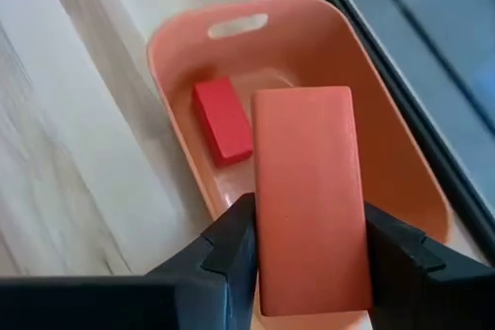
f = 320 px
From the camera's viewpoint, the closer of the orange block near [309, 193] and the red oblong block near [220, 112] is the orange block.
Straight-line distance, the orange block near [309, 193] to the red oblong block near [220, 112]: 7 inches.
